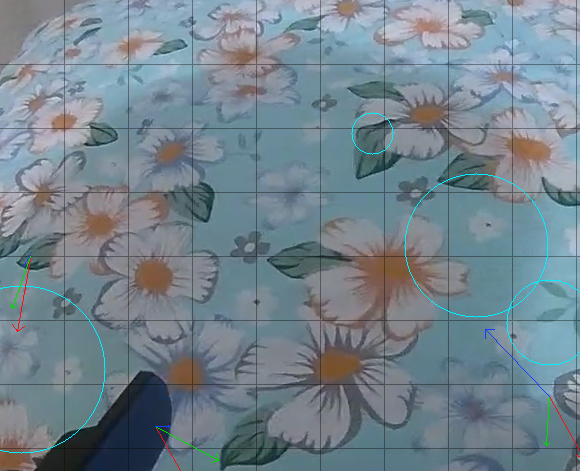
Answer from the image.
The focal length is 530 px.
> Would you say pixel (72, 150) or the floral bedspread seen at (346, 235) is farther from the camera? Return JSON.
{"value": "pixel (72, 150)"}
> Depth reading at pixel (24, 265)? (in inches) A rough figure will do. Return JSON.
{"value_in": 11}
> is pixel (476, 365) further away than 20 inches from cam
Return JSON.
{"value": false}
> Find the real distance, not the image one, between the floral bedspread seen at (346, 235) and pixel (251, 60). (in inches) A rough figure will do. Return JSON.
{"value_in": 7}
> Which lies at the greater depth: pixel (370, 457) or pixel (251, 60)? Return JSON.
{"value": "pixel (251, 60)"}
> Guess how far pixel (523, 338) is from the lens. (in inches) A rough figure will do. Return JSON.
{"value_in": 8}
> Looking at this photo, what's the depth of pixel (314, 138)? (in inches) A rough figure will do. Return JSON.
{"value_in": 12}
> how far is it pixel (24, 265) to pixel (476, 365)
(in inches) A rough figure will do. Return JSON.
{"value_in": 10}
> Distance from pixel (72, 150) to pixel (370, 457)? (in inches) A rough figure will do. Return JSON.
{"value_in": 11}
